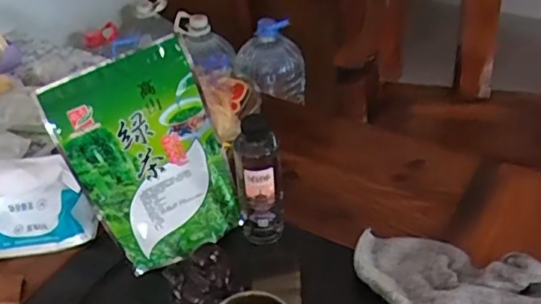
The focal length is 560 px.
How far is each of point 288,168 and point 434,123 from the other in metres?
0.679

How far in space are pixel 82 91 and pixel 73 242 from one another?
22.1 cm

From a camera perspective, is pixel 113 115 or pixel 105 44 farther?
pixel 105 44

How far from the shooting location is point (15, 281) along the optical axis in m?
0.692

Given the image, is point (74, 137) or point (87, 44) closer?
point (74, 137)

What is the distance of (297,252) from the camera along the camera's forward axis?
26.84 inches

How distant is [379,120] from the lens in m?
1.305

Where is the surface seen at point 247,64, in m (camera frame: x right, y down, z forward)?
(-0.074, -0.278, 1.788)

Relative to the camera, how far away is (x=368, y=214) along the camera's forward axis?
72.4cm

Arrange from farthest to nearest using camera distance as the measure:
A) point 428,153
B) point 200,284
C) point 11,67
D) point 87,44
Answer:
point 87,44
point 11,67
point 428,153
point 200,284

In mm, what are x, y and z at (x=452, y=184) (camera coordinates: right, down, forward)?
(243, 44, 752)

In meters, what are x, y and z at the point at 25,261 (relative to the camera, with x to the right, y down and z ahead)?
(-0.317, 0.141, 0.720)

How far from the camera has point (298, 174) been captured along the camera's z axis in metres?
0.767

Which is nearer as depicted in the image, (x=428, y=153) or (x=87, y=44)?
(x=428, y=153)

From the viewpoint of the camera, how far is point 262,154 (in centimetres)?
64.2

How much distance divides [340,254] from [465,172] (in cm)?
22.9

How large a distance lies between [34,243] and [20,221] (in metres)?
0.036

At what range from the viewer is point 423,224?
721 mm

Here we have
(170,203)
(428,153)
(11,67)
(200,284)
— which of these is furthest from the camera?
(11,67)

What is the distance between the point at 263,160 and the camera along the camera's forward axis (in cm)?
63.0

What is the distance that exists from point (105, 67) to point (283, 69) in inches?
46.53

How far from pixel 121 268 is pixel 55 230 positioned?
9.8cm

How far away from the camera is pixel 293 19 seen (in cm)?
166.7
